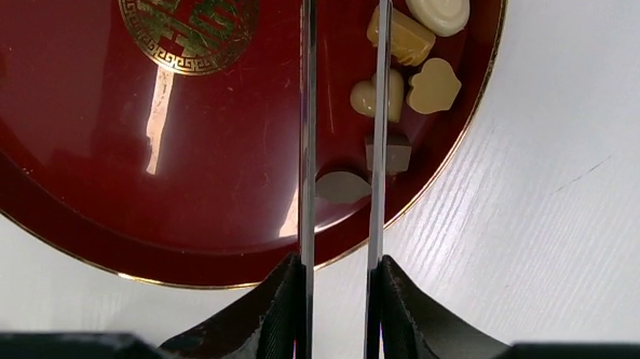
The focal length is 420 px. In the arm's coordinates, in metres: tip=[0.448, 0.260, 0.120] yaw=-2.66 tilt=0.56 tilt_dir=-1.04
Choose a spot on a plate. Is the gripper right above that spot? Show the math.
Plate: at (149, 108)
Spot straight below the gripper: (346, 196)
Gap right in the picture ≈ -0.107 m
Gap up in the picture ≈ 0.045 m
Picture right, in the arm's axes = (cos(yaw), sin(yaw)) = (cos(-2.66), sin(-2.66)) = (-0.886, -0.463)
Picture up, in the arm's axes = (-sin(yaw), cos(yaw)) = (0.463, -0.886)
Move = gap right × picture right + gap up × picture up = -0.107 × (-0.886, -0.463) + 0.045 × (0.463, -0.886) = (0.116, 0.010) m
New position = tip + move = (0.448, 0.260) + (0.116, 0.010) = (0.564, 0.270) m
Distance to move = √(0.116² + 0.010²) = 0.116 m
Lined up (within 0.02 m)? 0.116 ≥ 0.02, so no
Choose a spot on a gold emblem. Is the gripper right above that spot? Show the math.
Gold emblem: at (192, 31)
Spot straight below the gripper: (346, 196)
Gap right in the picture ≈ -0.079 m
Gap up in the picture ≈ 0.083 m
Picture right, in the arm's axes = (cos(yaw), sin(yaw)) = (cos(-2.66), sin(-2.66)) = (-0.886, -0.463)
Picture up, in the arm's axes = (-sin(yaw), cos(yaw)) = (0.463, -0.886)
Move = gap right × picture right + gap up × picture up = -0.079 × (-0.886, -0.463) + 0.083 × (0.463, -0.886) = (0.108, -0.037) m
New position = tip + move = (0.448, 0.260) + (0.108, -0.037) = (0.556, 0.223) m
Distance to move = √(0.108² + (-0.037)²) = 0.114 m
Lined up (within 0.02 m)? 0.114 ≥ 0.02, so no
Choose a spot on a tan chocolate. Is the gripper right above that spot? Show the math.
Tan chocolate: at (435, 91)
Spot straight below the gripper: (346, 196)
Gap right in the picture ≈ 0.043 m
Gap up in the picture ≈ 0.056 m
Picture right, in the arm's axes = (cos(yaw), sin(yaw)) = (cos(-2.66), sin(-2.66)) = (-0.886, -0.463)
Picture up, in the arm's axes = (-sin(yaw), cos(yaw)) = (0.463, -0.886)
Move = gap right × picture right + gap up × picture up = 0.043 × (-0.886, -0.463) + 0.056 × (0.463, -0.886) = (-0.012, -0.070) m
New position = tip + move = (0.448, 0.260) + (-0.012, -0.070) = (0.436, 0.190) m
Distance to move = √((-0.012)² + (-0.070)²) = 0.071 m
Lined up (within 0.02 m)? 0.071 ≥ 0.02, so no
